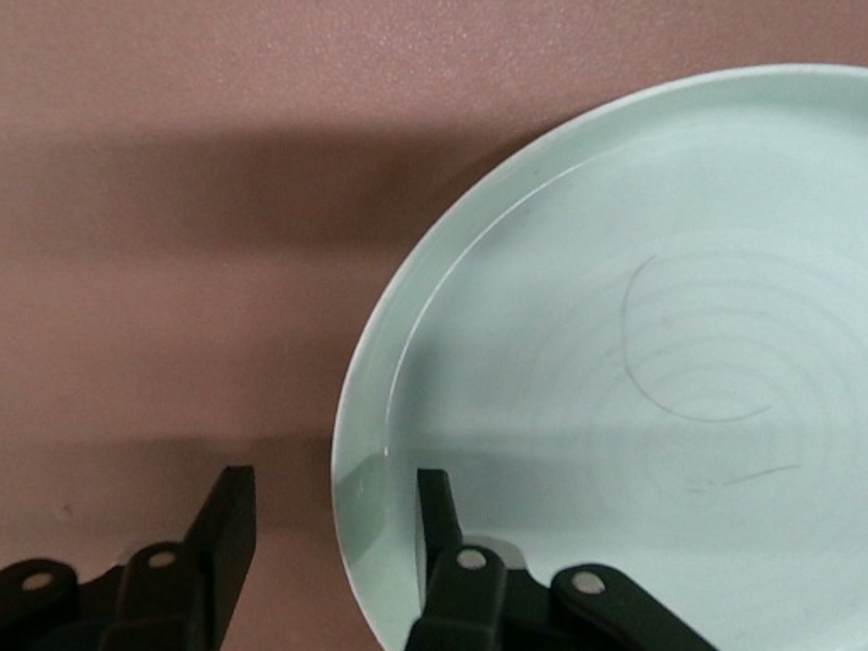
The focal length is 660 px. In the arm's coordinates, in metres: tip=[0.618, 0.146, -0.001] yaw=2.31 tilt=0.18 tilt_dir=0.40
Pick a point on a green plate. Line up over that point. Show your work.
Green plate: at (675, 387)
Where the gripper would land: (333, 506)
Error right in the image ~ 0.082 m
Error up in the image ~ 0.032 m
Image right, in the arm's axes = (cos(yaw), sin(yaw)) = (cos(2.31), sin(2.31)) = (-0.674, 0.739)
Image up, in the arm's axes = (-sin(yaw), cos(yaw)) = (-0.739, -0.674)
Move = error right * image right + error up * image up = 0.082 * (-0.674, 0.739) + 0.032 * (-0.739, -0.674) = (-0.079, 0.039) m
New position = tip + move = (0.618, 0.146) + (-0.079, 0.039) = (0.539, 0.185) m
Length of the move = sqrt((-0.079)**2 + 0.039**2) = 0.088 m
Lined up before the move (within 0.02 m)? 0.088 >= 0.02, so no
